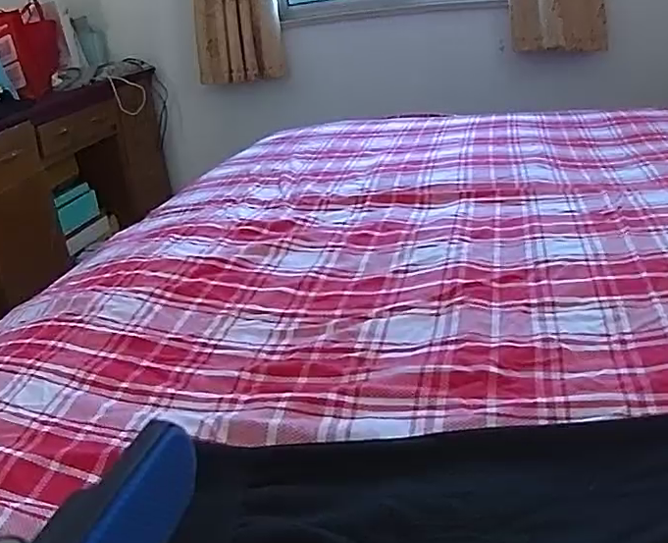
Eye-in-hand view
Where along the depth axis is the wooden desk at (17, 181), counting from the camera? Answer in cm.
About 178 centimeters from the camera.
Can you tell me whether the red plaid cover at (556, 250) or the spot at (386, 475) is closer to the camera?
The spot at (386, 475) is closer.
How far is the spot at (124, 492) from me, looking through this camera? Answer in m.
0.09 meters from the camera.
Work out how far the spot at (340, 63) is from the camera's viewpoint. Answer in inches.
Approximately 93 inches.
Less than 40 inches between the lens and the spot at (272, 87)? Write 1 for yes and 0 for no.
0
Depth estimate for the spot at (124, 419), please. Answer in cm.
Roughly 48 centimeters.
